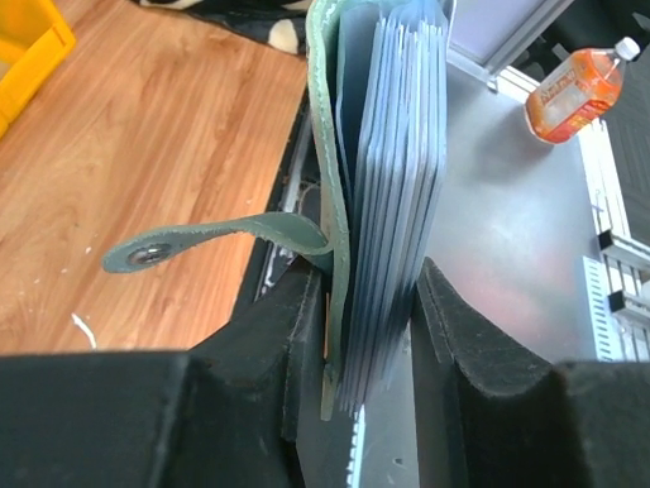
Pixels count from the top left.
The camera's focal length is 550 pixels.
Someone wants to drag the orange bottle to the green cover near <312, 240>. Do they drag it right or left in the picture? left
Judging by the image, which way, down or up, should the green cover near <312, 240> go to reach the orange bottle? up
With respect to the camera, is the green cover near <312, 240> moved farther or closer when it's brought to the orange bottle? farther
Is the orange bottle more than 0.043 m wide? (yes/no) yes
